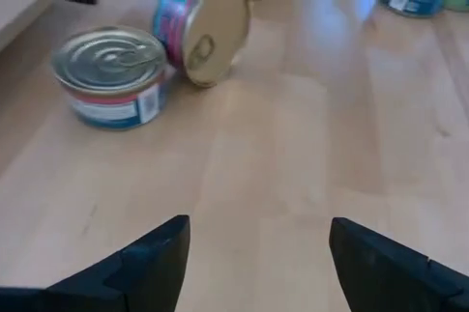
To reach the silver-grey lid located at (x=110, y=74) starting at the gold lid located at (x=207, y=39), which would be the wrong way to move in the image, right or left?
right
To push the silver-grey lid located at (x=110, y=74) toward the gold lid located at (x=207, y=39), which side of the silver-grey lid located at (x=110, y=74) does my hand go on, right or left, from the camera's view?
left
